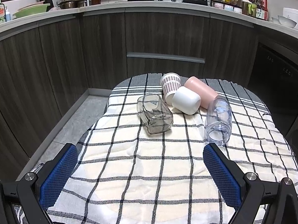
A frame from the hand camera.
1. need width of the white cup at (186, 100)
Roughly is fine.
It measures about 0.08 meters.
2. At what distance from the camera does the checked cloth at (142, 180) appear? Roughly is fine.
The depth is 0.26 meters.
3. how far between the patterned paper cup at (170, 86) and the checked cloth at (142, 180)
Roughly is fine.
The distance is about 0.29 meters.
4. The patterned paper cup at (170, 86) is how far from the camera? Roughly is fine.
Looks like 0.46 meters.
